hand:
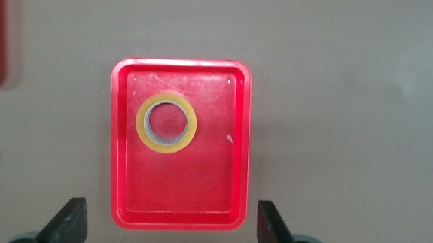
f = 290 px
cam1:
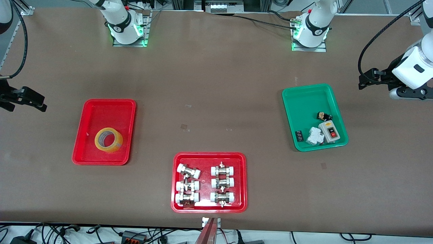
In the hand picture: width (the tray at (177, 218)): 27 cm
